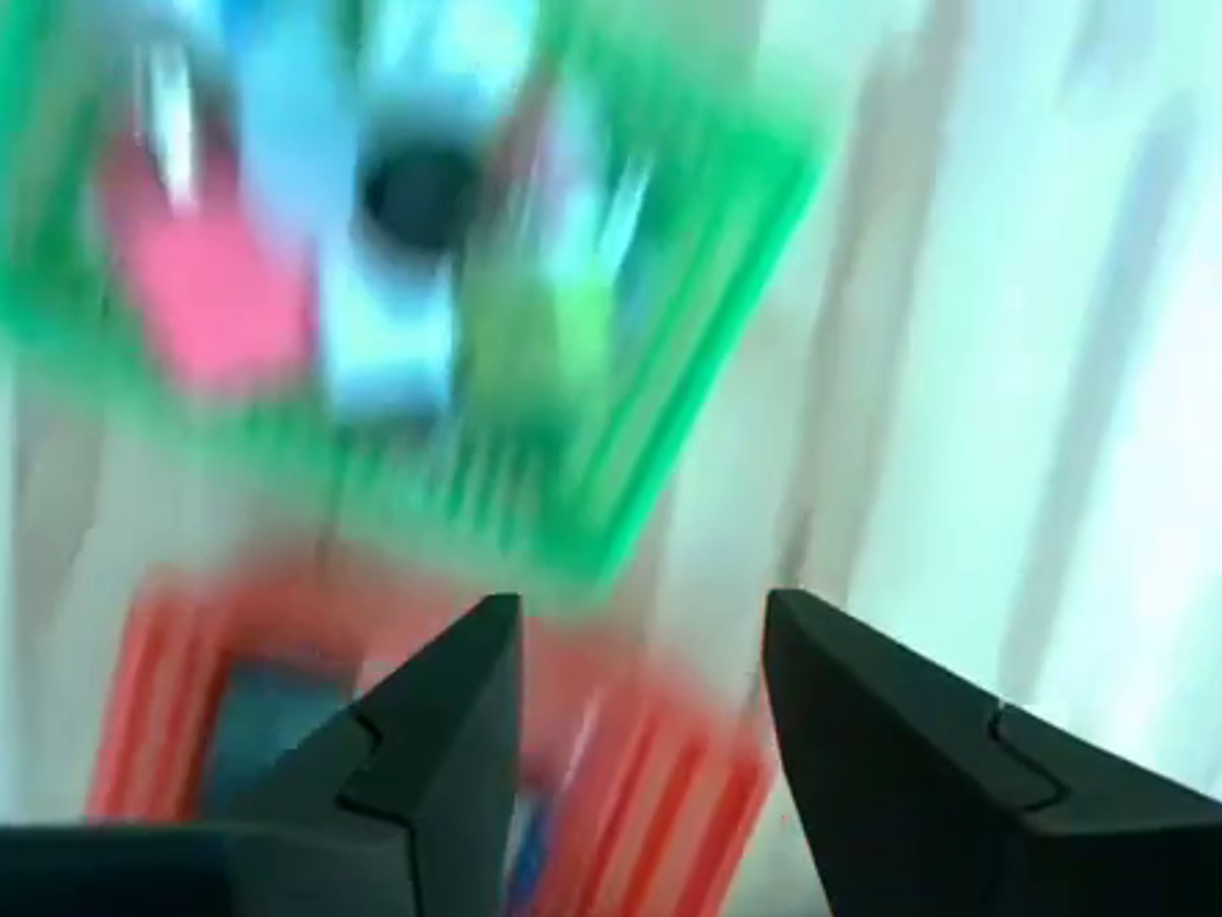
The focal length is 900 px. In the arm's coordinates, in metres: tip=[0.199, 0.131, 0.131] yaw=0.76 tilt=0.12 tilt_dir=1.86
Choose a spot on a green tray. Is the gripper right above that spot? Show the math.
Green tray: pixel (12, 221)
Spot straight below the gripper: (600, 445)
Error right in the image ≈ -0.130 m
Error up in the image ≈ 0.052 m
Image right, in the arm's axes = (cos(yaw), sin(yaw)) = (cos(0.76), sin(0.76)) = (0.725, 0.689)
Image up, in the arm's axes = (-sin(yaw), cos(yaw)) = (-0.689, 0.725)
Move = error right · image right + error up · image up = -0.130 · (0.725, 0.689) + 0.052 · (-0.689, 0.725) = (-0.130, -0.052) m
New position = tip + move = (0.199, 0.131) + (-0.130, -0.052) = (0.069, 0.079) m
Length of the move = √((-0.130)² + (-0.052)²) = 0.140 m
Lined up (within 0.02 m)? 0.140 ≥ 0.02, so no
